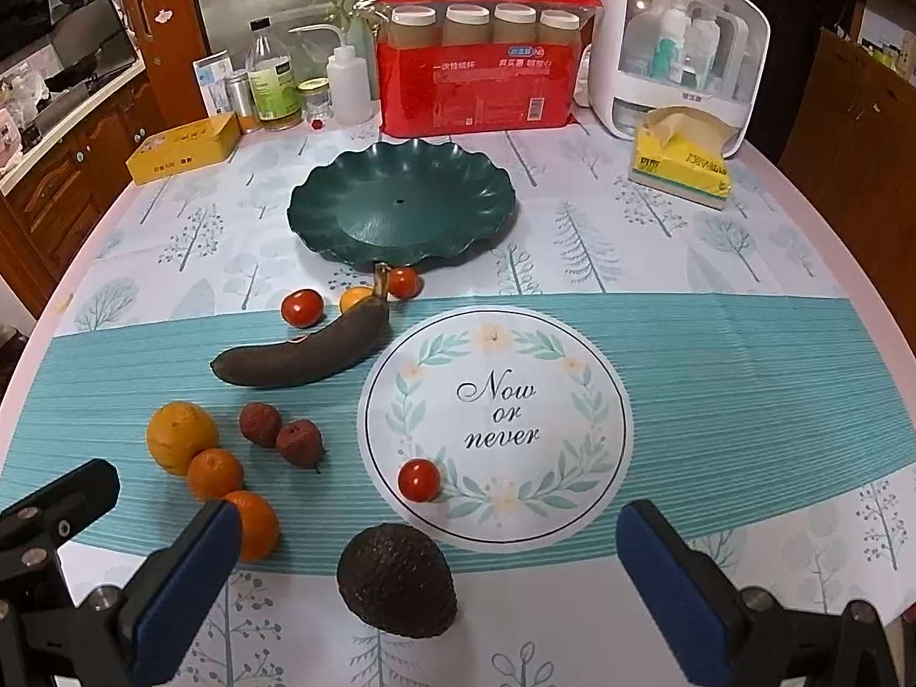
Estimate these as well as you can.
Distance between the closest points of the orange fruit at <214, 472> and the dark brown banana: 6 cm
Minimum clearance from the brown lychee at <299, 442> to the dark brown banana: 4 cm
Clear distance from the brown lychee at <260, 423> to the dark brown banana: 2 cm
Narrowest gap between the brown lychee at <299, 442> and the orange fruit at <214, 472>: 3 cm
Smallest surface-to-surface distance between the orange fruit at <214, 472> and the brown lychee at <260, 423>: 2 cm
